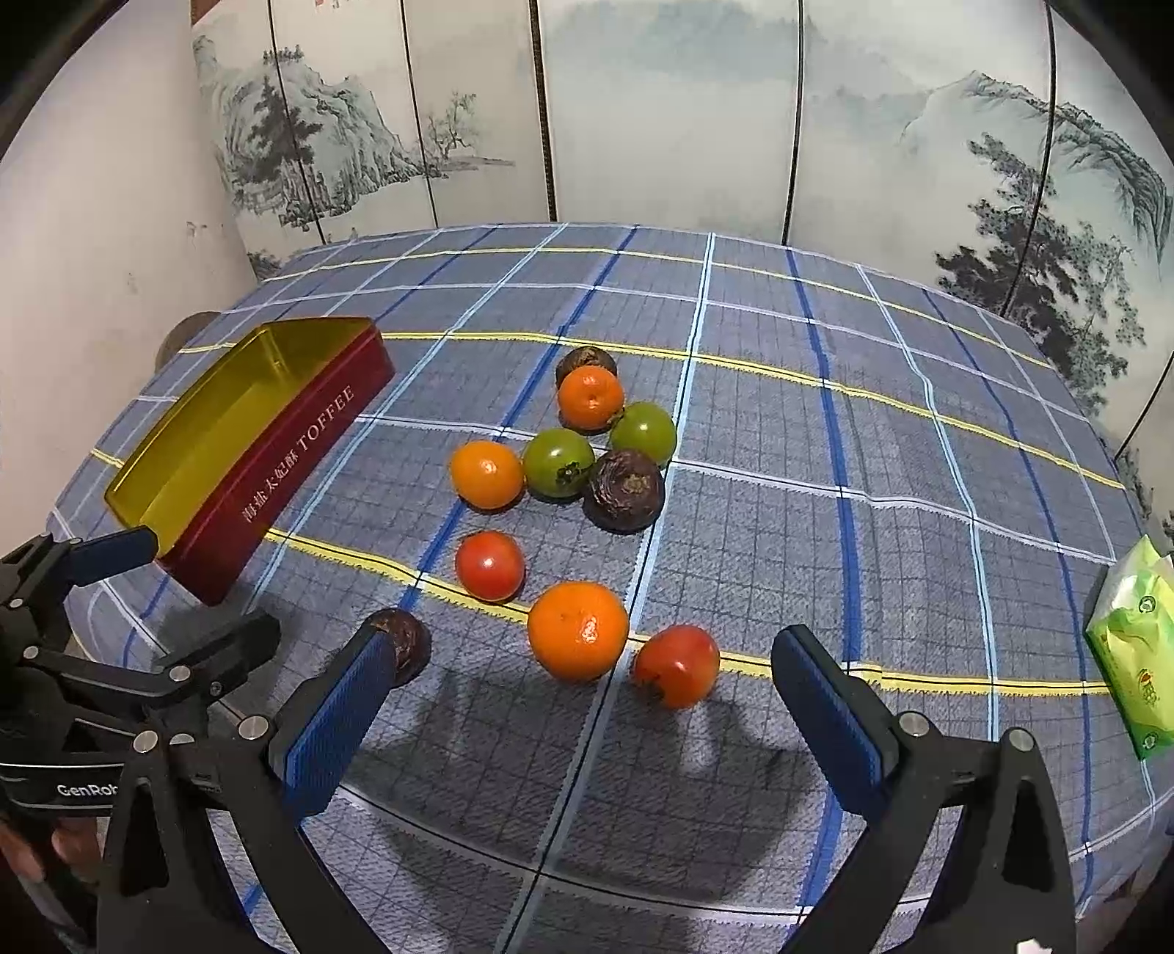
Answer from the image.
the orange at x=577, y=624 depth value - 6 inches
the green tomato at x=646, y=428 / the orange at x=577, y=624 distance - 4 inches
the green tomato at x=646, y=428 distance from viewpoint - 9 inches
